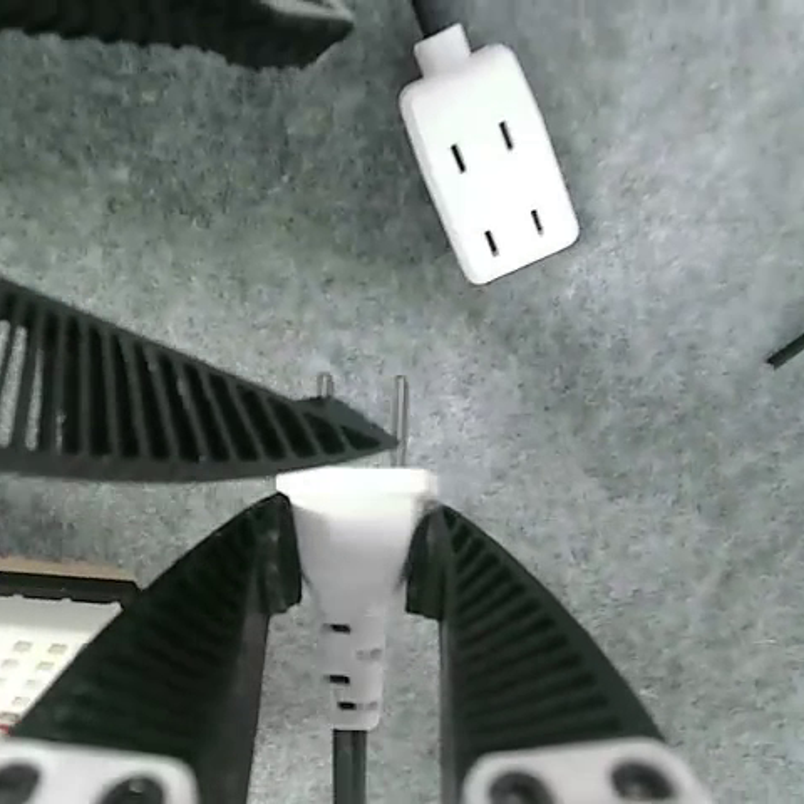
**Question:** gripper aperture needed for the white outlet socket? Answer in a sentence.
**Answer:** The span of the white outlet socket from edge to edge is 0.030 m.

**Question:** Straight-line distance, the white outlet socket near (x=493, y=161) to the white plug near (x=349, y=538)? Answer in a sentence.
**Answer:** A string stretched from the white outlet socket to the white plug would measure 0.102 m.

**Question:** Actual length of the white outlet socket, please. Answer in a sentence.
**Answer:** At its longest, the white outlet socket measures roughly 0.056 m.

